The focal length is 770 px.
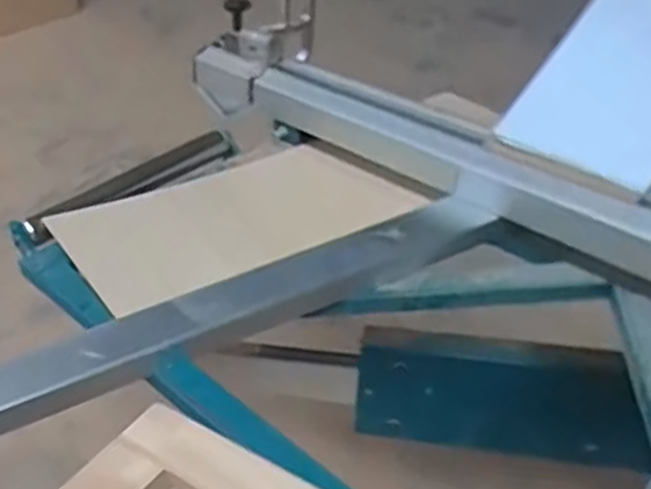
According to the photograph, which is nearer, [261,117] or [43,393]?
[43,393]

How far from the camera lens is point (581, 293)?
43.89 inches

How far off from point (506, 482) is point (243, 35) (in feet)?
3.443

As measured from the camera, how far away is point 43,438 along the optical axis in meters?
1.591

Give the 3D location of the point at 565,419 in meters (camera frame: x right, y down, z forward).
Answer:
(0.420, 0.318, 1.460)

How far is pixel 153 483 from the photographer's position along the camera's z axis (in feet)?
2.374

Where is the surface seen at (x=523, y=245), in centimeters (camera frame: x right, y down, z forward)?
(26.8, 0.6, 115.3)

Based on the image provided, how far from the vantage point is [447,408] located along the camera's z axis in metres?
1.453

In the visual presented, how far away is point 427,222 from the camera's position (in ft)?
3.762

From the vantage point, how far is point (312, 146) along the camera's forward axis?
54.60 inches

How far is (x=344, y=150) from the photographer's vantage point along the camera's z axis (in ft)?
4.572

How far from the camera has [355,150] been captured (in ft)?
4.557

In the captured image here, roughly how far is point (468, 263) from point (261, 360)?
0.522 metres

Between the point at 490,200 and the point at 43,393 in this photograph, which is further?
the point at 490,200

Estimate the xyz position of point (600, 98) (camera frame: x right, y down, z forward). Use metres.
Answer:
(0.363, -0.194, 1.169)

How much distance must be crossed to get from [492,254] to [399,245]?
5.33 inches

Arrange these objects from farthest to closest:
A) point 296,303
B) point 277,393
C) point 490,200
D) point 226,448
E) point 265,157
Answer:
1. point 277,393
2. point 265,157
3. point 490,200
4. point 296,303
5. point 226,448

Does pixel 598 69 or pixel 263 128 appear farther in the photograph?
pixel 263 128

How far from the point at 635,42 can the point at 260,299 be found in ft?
2.043

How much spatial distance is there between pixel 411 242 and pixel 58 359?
517mm

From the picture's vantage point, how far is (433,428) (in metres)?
1.481

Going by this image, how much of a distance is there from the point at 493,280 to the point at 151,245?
21.07 inches

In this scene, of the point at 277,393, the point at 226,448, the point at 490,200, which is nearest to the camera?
the point at 226,448
